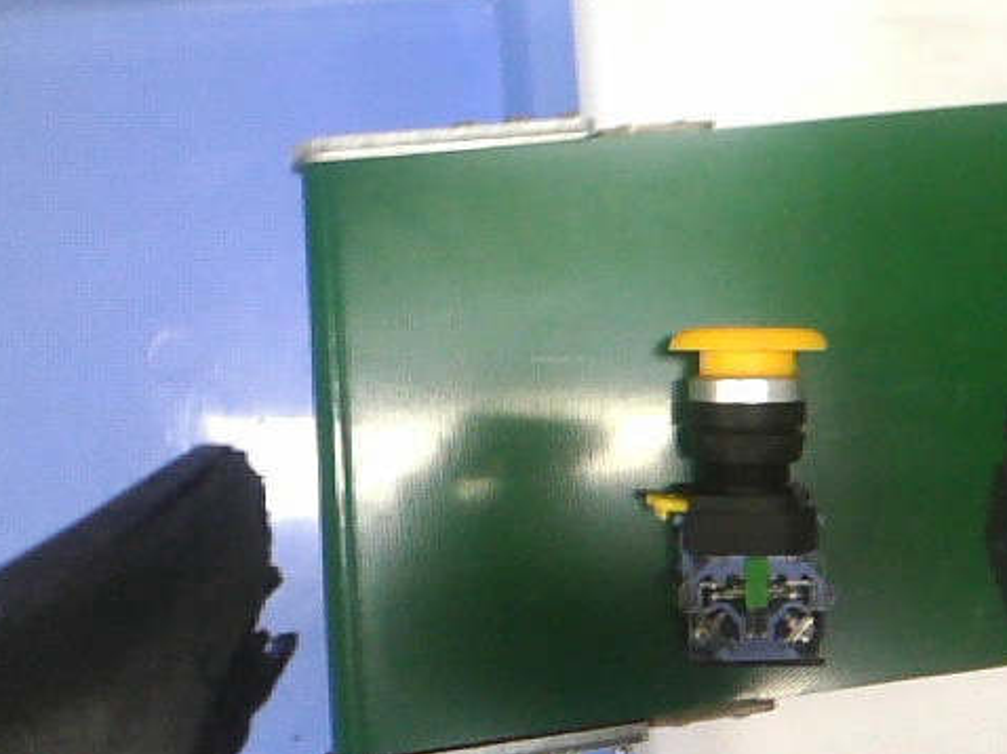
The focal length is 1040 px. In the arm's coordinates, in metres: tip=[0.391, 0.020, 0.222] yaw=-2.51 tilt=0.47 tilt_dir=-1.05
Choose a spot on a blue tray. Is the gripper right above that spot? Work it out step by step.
Blue tray: pixel (156, 45)
Spot straight below the gripper: (581, 468)
Offset right in the image ≈ -0.131 m
Offset up in the image ≈ 0.119 m
Image right, in the arm's axes = (cos(yaw), sin(yaw)) = (cos(-2.51), sin(-2.51)) = (-0.807, -0.590)
Image up, in the arm's axes = (-sin(yaw), cos(yaw)) = (0.590, -0.807)
Move = offset right × image right + offset up × image up = -0.131 × (-0.807, -0.590) + 0.119 × (0.590, -0.807) = (0.176, -0.019) m
Goal = tip + move = (0.391, 0.020) + (0.176, -0.019) = (0.567, 0.001) m
Distance to move = √(0.176² + (-0.019)²) = 0.177 m
Lined up (within 0.02 m)? 0.177 ≥ 0.02, so no
